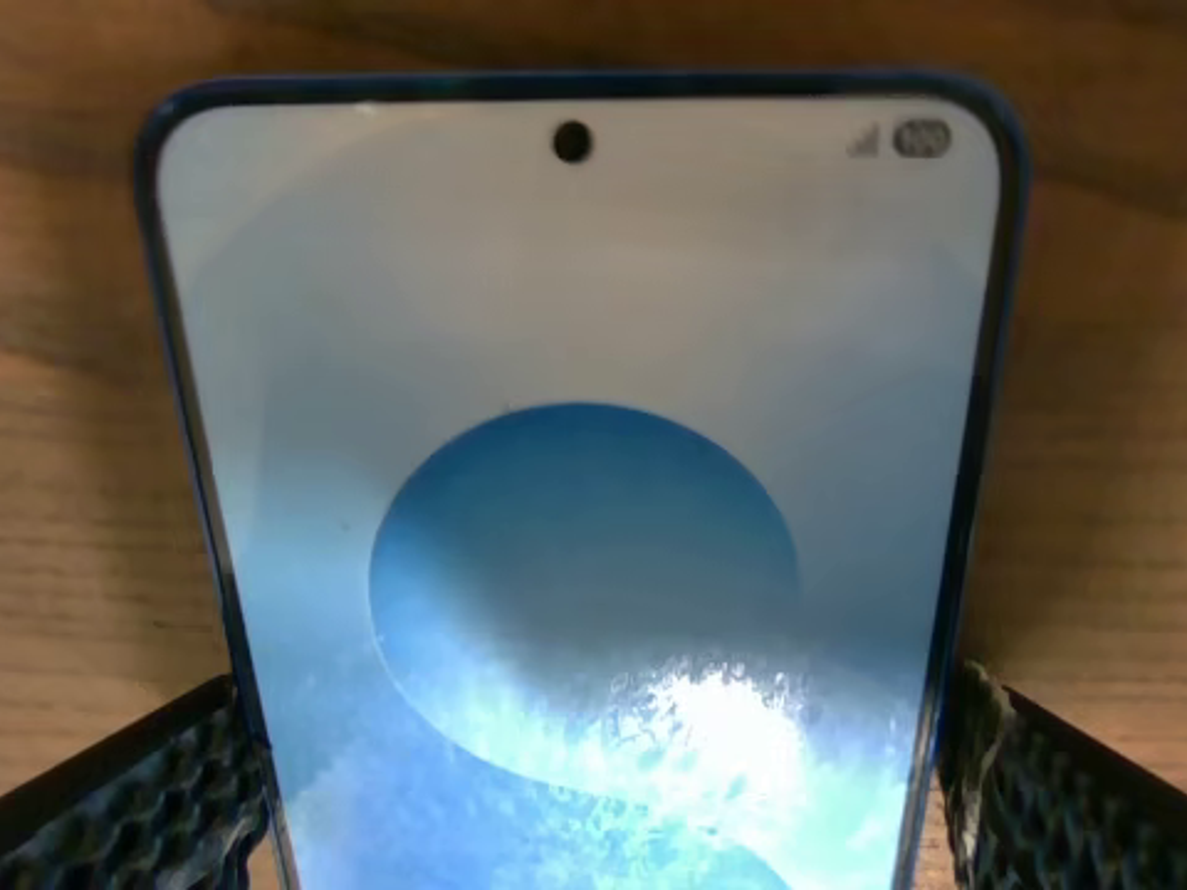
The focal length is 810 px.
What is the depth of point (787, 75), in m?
0.07
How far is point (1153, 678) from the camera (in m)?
0.09
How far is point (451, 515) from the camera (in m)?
0.08
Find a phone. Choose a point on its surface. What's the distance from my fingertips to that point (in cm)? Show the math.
Where the fingertips would meet: pixel (607, 730), depth ≈ 9.5 cm
Phone: pixel (584, 310), depth ≈ 7.1 cm
Forward = object depth - fingertip depth = 7.1 - 9.5 = -2.4 cm
Right of the fingertips ≈ -0.2 cm
Down from the fingertips ≈ -4.6 cm
Distance = √(forward² + right² + down²) = √((-2.4)² + (-0.2)² + (-4.6)²) = 5.2 cm
